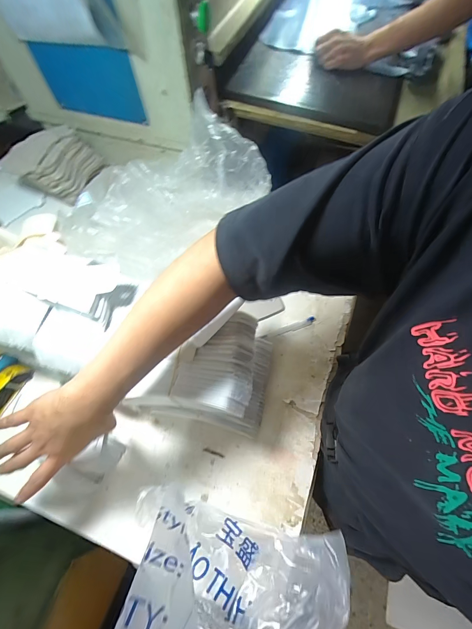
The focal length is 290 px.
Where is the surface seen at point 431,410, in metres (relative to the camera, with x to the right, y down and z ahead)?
(0.157, 0.077, 0.233)

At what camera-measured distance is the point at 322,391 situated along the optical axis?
51.4 centimetres

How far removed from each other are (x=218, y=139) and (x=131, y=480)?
22.71 inches

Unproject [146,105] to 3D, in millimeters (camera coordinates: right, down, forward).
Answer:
(-180, -419, 581)

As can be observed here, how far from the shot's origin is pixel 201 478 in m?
0.468

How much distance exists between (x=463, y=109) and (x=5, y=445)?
0.532 meters

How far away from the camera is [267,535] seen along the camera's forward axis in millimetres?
375

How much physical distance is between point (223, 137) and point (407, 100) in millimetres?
620

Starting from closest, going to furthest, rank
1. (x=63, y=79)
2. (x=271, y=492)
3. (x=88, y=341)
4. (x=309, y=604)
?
(x=309, y=604)
(x=88, y=341)
(x=271, y=492)
(x=63, y=79)

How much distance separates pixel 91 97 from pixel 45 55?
0.091 meters

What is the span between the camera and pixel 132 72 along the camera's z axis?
52.1cm

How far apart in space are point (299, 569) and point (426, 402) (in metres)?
0.241

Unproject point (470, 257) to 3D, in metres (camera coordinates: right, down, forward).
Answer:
(0.151, -0.037, 0.186)

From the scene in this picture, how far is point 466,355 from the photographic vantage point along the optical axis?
0.204 metres

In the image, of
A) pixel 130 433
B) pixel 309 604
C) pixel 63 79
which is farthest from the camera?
pixel 63 79

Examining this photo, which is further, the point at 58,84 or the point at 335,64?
the point at 335,64

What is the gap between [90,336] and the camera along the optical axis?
1.356 feet

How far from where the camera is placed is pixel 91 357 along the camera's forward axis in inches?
16.15

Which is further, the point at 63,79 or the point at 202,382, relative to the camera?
the point at 63,79

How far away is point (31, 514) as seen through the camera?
451mm

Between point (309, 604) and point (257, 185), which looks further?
point (257, 185)

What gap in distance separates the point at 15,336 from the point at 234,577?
43.4cm

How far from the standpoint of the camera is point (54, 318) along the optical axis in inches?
16.80
